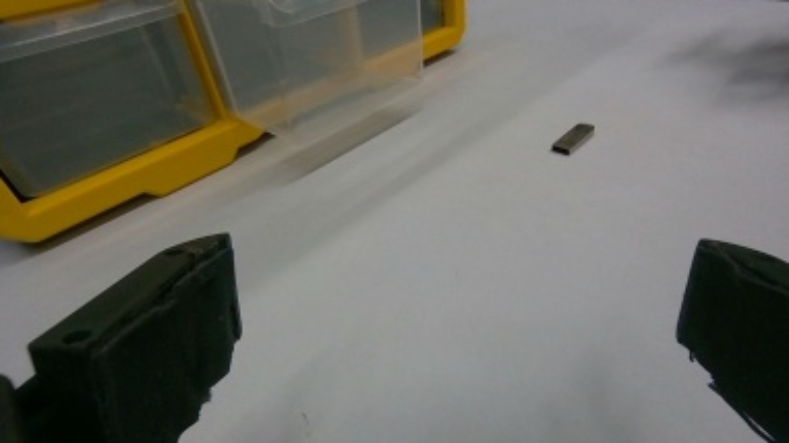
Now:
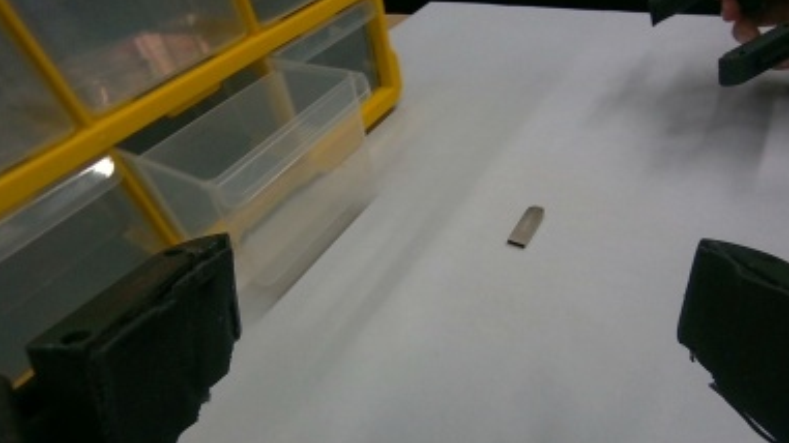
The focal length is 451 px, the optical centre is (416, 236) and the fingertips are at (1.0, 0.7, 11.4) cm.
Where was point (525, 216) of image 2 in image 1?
[573, 130]
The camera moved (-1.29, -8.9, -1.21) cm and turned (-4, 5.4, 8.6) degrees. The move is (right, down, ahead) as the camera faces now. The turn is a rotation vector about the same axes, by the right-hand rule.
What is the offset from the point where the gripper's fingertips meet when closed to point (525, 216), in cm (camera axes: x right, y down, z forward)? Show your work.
In image 1: (573, 130)
Lens distortion: small
With the camera's turn undone = (573, 130) rotated by (4, -5.4, -8.6) degrees = (510, 80)
Shift in y = 80 - 216 = -136 px
Pixels from centre = 80 - 236 = -156 px
Depth = (focal length × move down - pixels from centre × move ahead) / shift = (451 × (-8.9) - (-156) × (-1.21)) / (-136) = (-4013.9 - 188.76) / (-136) = -4202.66 / (-136) = 30.9 cm
Right of the camera = (x - centre x) × depth / focal length = (525 - 416) × 30.9 / 451 = 7.5 cm
Down from the camera = (y - centre y) × depth / focal length = (216 - 236) × 30.9 / 451 = -1.4 cm
Offset = (right, down, depth) - fingertips = (7.5, -1.4, 30.9) - (1.0, 0.7, 11.4) = (6.5, -2.1, 19.5) cm
If I closed now, would that point be between the fingertips? no
